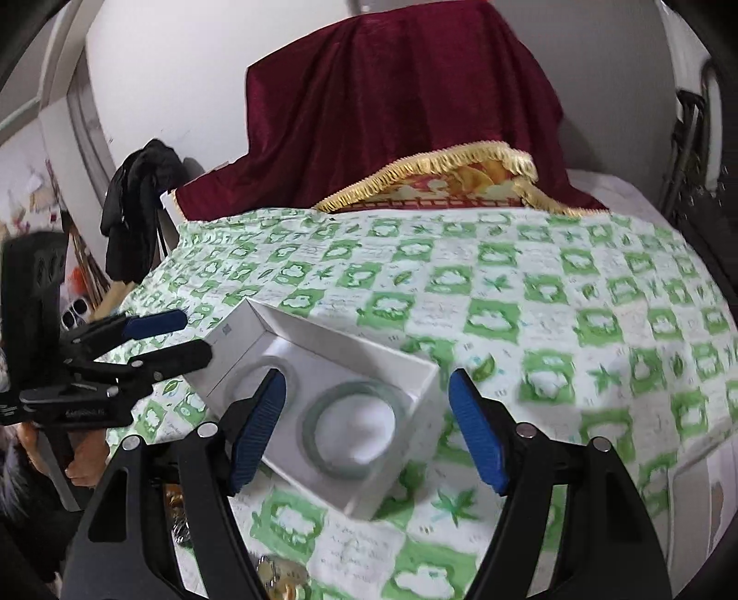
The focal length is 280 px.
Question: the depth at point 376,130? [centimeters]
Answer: approximately 32.9 cm

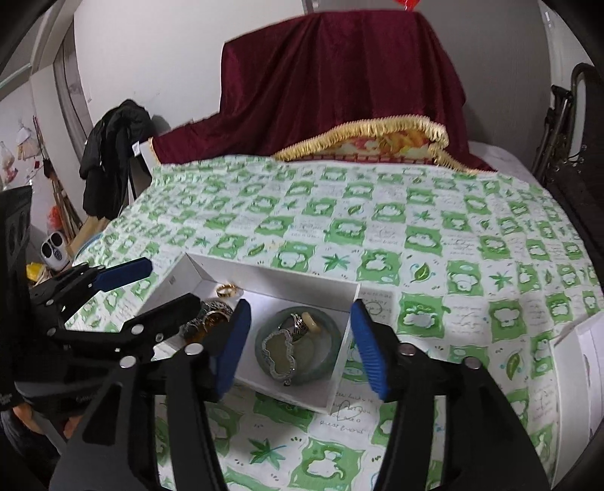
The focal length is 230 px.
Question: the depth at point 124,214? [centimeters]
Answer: approximately 46.0 cm

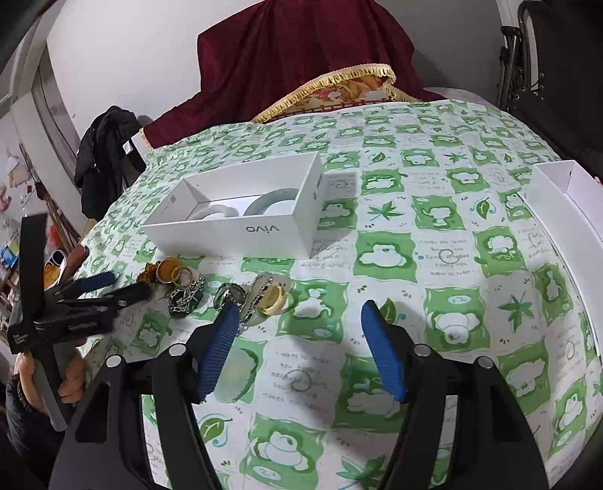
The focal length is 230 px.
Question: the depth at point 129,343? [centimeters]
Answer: approximately 16.0 cm

